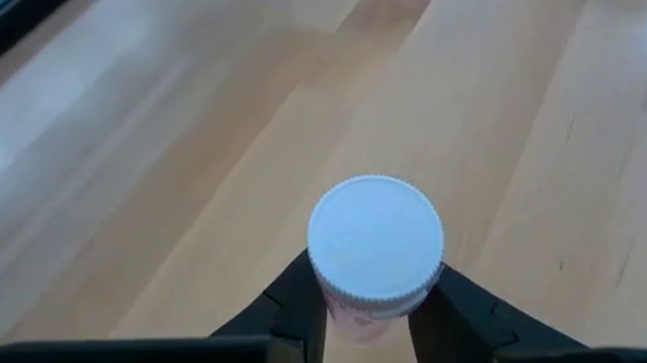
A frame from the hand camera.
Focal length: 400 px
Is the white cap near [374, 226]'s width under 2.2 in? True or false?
true
